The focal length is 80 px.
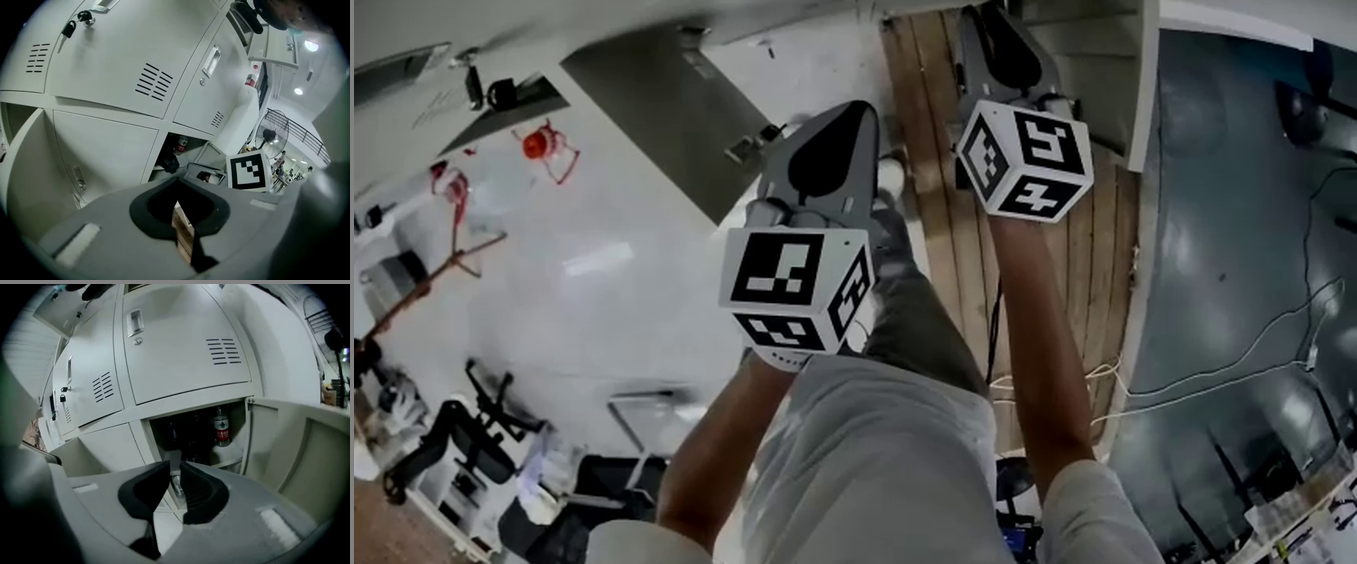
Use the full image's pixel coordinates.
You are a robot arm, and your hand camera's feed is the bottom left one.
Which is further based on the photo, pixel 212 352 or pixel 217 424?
pixel 217 424

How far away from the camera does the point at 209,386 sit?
143mm

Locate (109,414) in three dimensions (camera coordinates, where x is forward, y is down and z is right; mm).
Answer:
(169, -18, -163)

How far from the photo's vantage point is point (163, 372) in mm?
142

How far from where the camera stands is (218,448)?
0.324m

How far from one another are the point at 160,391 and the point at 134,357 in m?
0.093

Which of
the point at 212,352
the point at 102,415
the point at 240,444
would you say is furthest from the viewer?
the point at 240,444

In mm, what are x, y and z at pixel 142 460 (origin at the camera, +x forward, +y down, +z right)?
(194, 101, -87)

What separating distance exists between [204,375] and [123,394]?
17.0 cm

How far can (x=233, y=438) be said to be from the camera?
0.312 meters

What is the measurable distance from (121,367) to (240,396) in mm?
258

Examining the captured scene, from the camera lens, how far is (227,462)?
0.815 feet

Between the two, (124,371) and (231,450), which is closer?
(124,371)

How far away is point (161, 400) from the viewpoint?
0.155 m

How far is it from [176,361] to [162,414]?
0.107 meters

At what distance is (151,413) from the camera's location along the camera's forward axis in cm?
16.3

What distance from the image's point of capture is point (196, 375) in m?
0.139
